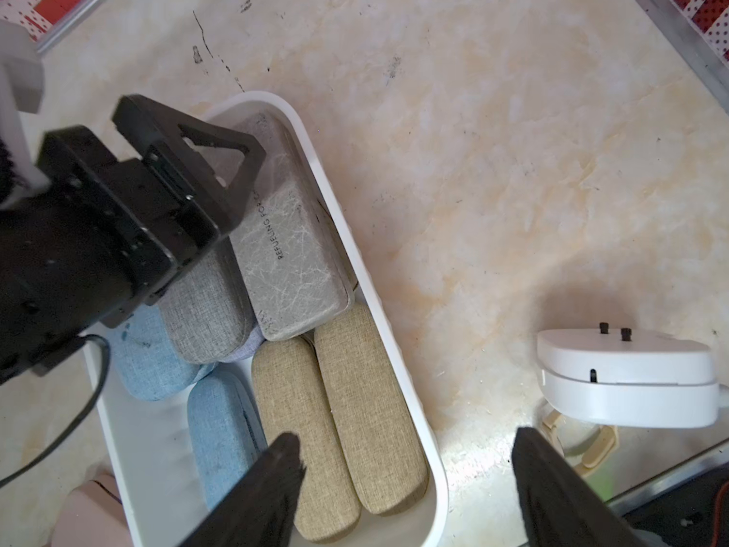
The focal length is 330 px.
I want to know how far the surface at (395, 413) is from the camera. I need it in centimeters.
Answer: It's about 26.3cm away.
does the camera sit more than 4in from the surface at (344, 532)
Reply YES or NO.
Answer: YES.
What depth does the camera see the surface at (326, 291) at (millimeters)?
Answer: About 249mm.
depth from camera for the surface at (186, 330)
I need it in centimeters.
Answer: The camera is 27.4cm from the surface at (186, 330).
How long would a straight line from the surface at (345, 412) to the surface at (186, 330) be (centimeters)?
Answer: Roughly 14.0cm.
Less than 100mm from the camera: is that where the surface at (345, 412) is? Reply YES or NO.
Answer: NO.
